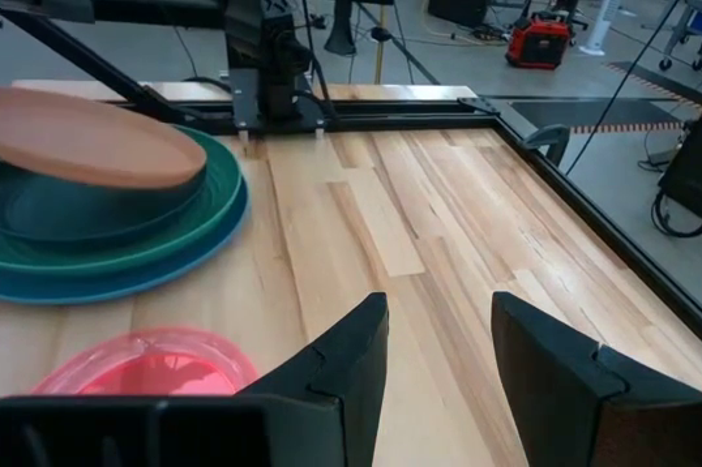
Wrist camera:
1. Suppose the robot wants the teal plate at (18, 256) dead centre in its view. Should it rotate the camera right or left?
Left.
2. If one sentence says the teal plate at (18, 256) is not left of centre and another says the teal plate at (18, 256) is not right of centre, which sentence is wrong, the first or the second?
The first.
